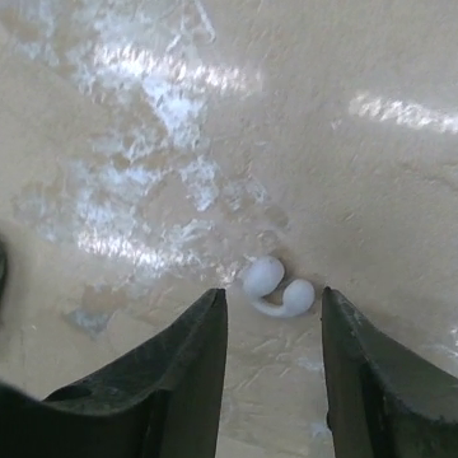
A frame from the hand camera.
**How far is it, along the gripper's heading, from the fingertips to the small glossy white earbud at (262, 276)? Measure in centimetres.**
3.2 centimetres

